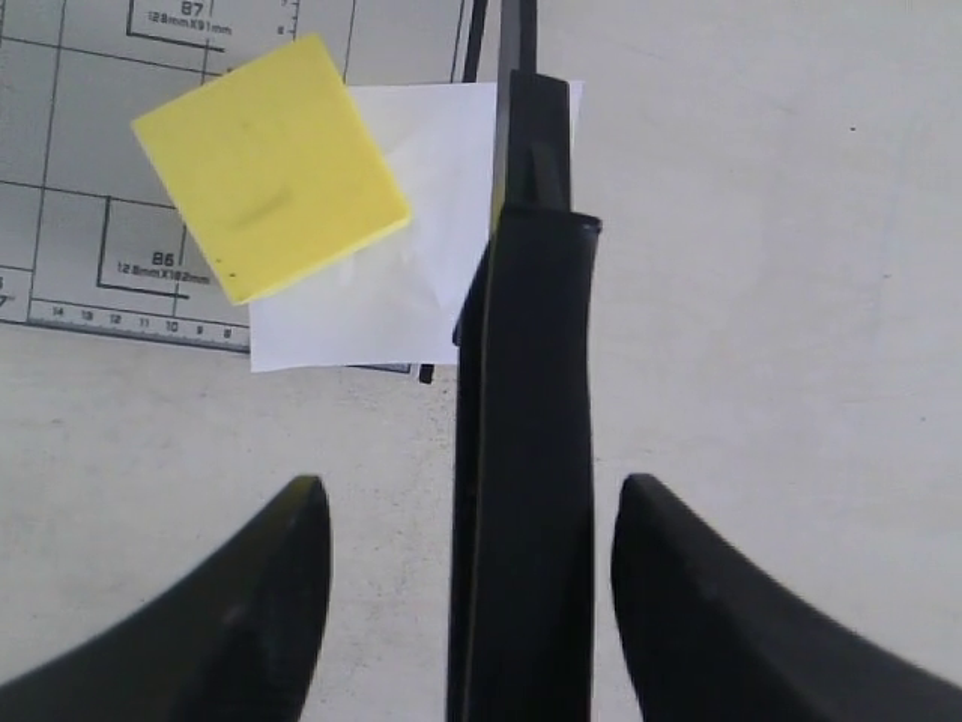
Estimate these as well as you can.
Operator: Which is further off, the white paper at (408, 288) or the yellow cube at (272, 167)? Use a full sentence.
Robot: For the white paper at (408, 288) versus the yellow cube at (272, 167), the deeper object is the white paper.
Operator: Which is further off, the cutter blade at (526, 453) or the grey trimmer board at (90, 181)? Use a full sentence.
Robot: For the cutter blade at (526, 453) versus the grey trimmer board at (90, 181), the deeper object is the grey trimmer board.
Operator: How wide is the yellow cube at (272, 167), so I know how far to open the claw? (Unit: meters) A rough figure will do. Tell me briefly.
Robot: For the yellow cube at (272, 167), the width is 0.06 m.
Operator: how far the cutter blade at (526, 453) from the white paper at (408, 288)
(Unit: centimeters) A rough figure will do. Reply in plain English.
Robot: Straight-line distance, the cutter blade at (526, 453) to the white paper at (408, 288): 18 cm.
